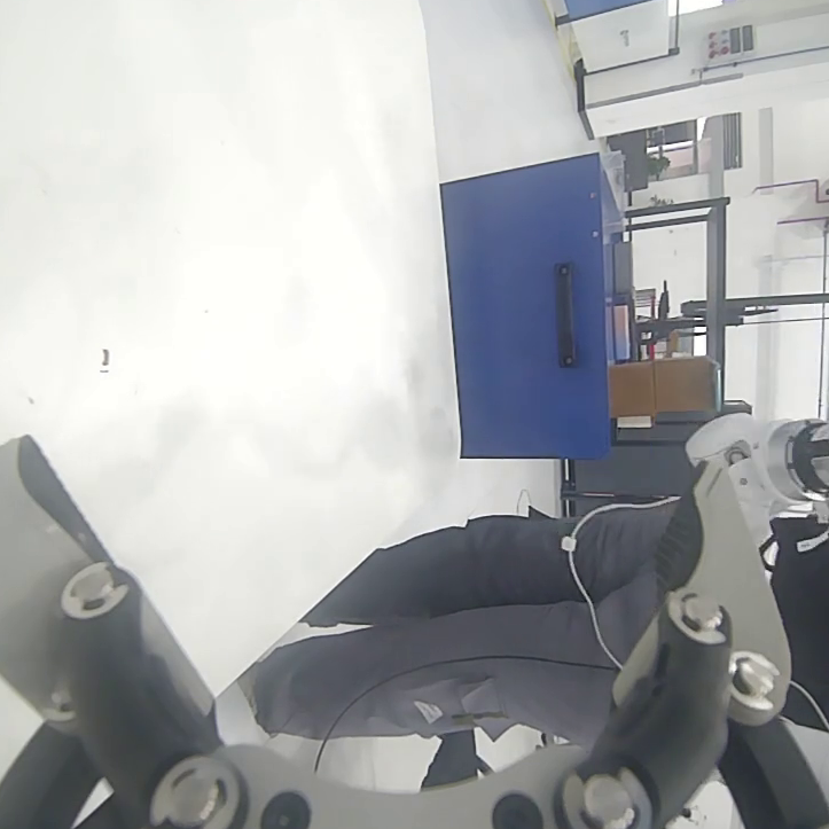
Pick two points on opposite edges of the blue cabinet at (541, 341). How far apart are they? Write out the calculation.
True size ≈ 39.1 cm
Opposite edges: (528, 167), (550, 458)
Size in pixels = √((550 - 528)² + (458 - 167)²) = 292 px
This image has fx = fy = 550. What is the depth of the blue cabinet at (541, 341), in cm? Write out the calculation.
Depth = focal length · true size / size in pixels = 550 · 39.1 / 292 = 73.6 cm
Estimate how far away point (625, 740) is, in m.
0.069
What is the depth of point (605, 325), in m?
0.738
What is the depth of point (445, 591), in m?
1.042
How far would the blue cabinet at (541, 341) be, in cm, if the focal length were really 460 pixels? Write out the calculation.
Depth = focal length · true size / size in pixels = 460 · 39.1 / 292 = 61.6 cm
